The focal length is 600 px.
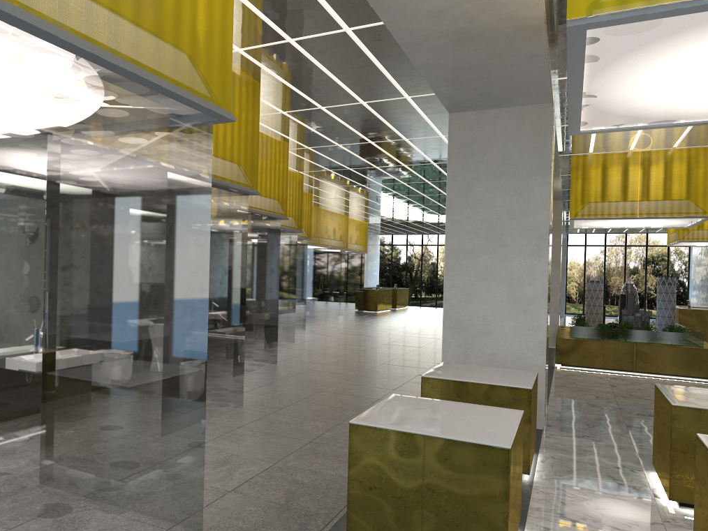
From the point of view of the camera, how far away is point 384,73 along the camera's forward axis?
35.0 ft

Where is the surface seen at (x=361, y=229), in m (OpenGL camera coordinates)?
(0.37, 2.27, -39.37)

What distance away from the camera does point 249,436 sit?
28.6 feet

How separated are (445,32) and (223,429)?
20.5 feet

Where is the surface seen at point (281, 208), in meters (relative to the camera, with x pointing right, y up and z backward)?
(-1.87, 1.50, -15.58)

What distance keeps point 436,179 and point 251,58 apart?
13.5 m

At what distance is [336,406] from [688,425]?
547cm

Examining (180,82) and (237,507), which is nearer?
(180,82)

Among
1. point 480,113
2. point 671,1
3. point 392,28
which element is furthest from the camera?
point 480,113

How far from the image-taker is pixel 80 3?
11.7 feet

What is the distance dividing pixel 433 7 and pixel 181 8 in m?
3.17

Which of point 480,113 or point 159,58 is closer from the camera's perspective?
point 159,58

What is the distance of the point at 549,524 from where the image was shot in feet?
21.6

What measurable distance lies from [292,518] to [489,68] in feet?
21.4

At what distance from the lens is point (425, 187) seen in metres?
24.3

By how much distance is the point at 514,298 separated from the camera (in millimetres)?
10941

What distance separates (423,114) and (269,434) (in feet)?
26.1

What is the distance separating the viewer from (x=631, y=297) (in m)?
21.4

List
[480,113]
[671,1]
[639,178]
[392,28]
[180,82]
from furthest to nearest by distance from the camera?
[639,178]
[480,113]
[392,28]
[180,82]
[671,1]

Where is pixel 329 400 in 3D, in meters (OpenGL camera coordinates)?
(-0.50, -2.61, -11.68)

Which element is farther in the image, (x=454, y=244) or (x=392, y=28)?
(x=454, y=244)

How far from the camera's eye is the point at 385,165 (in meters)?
19.5

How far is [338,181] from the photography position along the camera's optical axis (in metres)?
22.6
